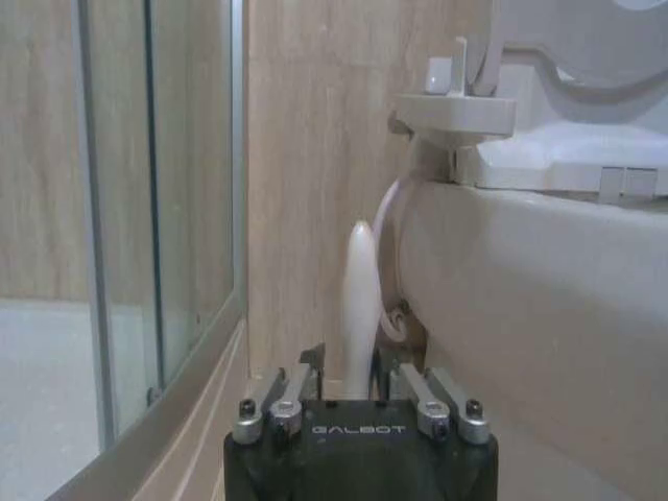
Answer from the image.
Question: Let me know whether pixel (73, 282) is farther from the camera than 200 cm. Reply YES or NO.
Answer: NO

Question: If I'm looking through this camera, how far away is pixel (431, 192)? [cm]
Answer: 53.1 cm

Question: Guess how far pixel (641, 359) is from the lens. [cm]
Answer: 25.7 cm

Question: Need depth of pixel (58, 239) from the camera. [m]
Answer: 0.787 m

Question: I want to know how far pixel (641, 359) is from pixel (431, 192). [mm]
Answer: 316 mm

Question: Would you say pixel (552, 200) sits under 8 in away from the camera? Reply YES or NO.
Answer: NO

